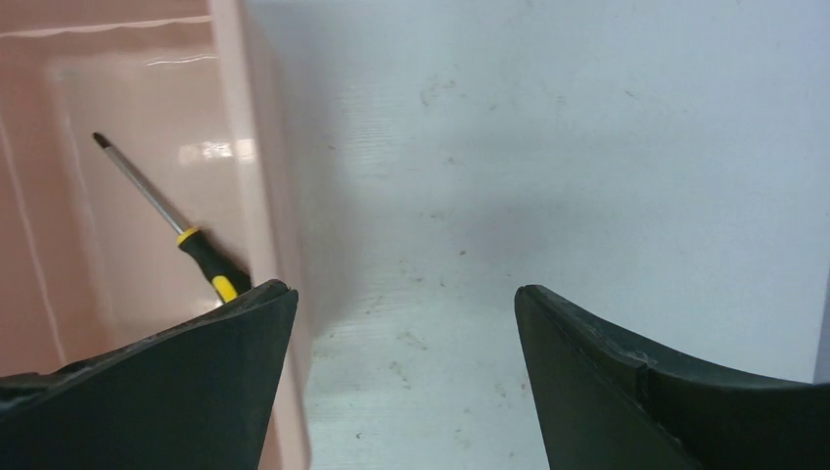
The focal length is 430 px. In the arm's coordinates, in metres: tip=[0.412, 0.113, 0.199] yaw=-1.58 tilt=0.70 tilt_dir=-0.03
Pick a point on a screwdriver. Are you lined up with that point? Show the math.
Screwdriver: pixel (229, 279)
Going straight down, the gripper lands at: (402, 215)
Gap right in the image ~ -0.130 m
Gap up in the image ~ -0.045 m
Image right, in the arm's axes = (cos(yaw), sin(yaw)) = (cos(-1.58), sin(-1.58)) = (-0.009, -1.000)
Image up, in the arm's axes = (-sin(yaw), cos(yaw)) = (1.000, -0.009)
Move = gap right * image right + gap up * image up = -0.130 * (-0.009, -1.000) + (-0.045) * (1.000, -0.009) = (-0.044, 0.130) m
New position = tip + move = (0.412, 0.113) + (-0.044, 0.130) = (0.368, 0.243) m
Length of the move = sqrt((-0.044)**2 + 0.130**2) = 0.137 m
Lined up (within 0.02 m)? 0.137 >= 0.02, so no
